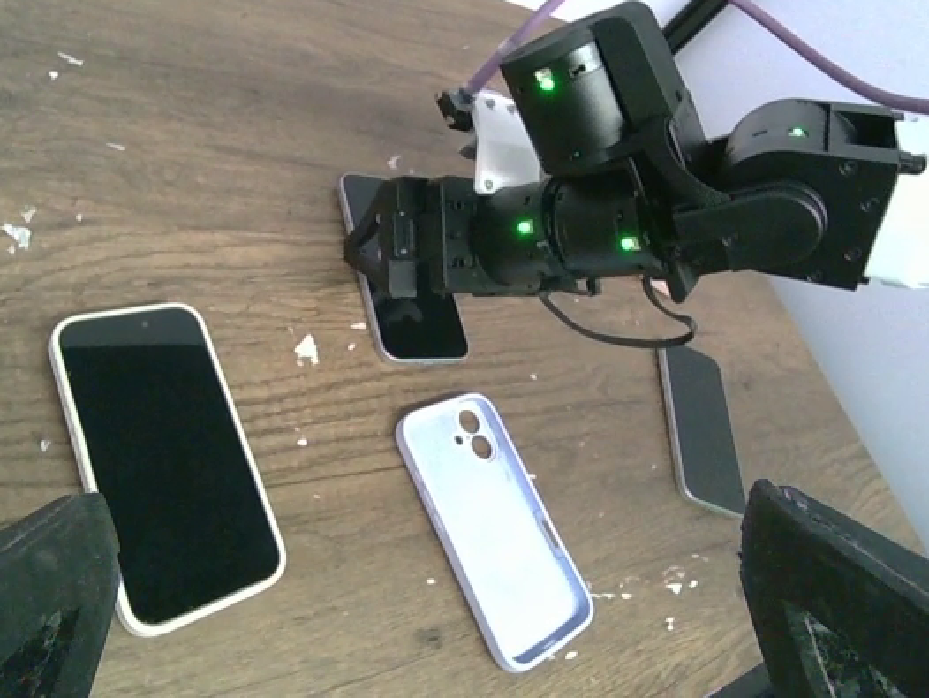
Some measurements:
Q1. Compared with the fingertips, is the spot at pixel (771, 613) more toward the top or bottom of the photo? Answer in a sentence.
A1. The spot at pixel (771, 613) is nearer the bottom of the photo than the fingertips.

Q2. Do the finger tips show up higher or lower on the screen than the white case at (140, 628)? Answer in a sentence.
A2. In the shot, the finger tips appear higher than the white case at (140, 628).

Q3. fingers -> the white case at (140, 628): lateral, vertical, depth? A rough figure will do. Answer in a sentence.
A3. The fingertips need to go 12 cm left, 18 cm down and 12 cm forward.

